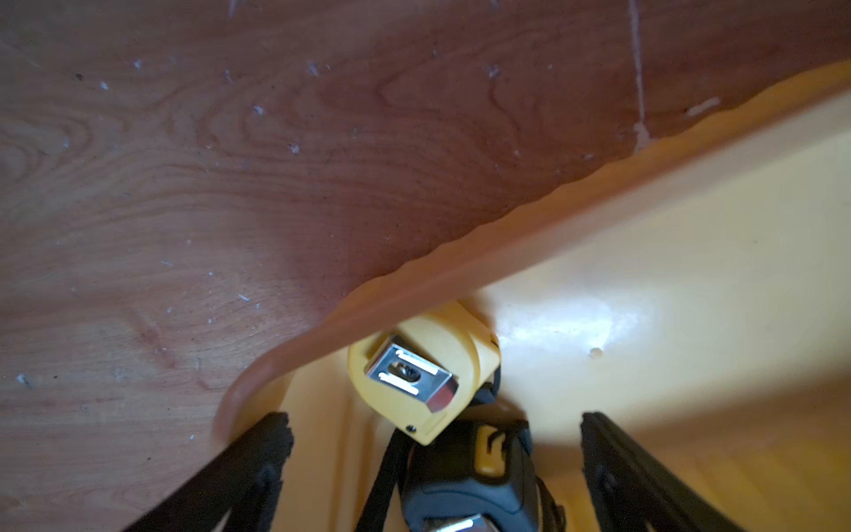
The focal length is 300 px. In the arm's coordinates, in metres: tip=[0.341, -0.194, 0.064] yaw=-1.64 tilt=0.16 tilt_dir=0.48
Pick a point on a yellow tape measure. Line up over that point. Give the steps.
Yellow tape measure: pixel (424, 373)
Going straight down, the gripper lands at: (432, 380)
Gap right in the image ≈ -0.003 m
Gap up in the image ≈ 0.002 m
Image right, in the arm's axes = (cos(yaw), sin(yaw)) = (cos(-1.64), sin(-1.64)) = (-0.069, -0.998)
Image up, in the arm's axes = (-sin(yaw), cos(yaw)) = (0.998, -0.069)
Move = gap right * image right + gap up * image up = -0.003 * (-0.069, -0.998) + 0.002 * (0.998, -0.069) = (0.002, 0.003) m
New position = tip + move = (0.341, -0.194) + (0.002, 0.003) = (0.343, -0.191) m
Distance to move = sqrt(0.002^2 + 0.003^2) = 0.004 m
Already lined up (within 0.02 m)? 0.004 < 0.02, so yes
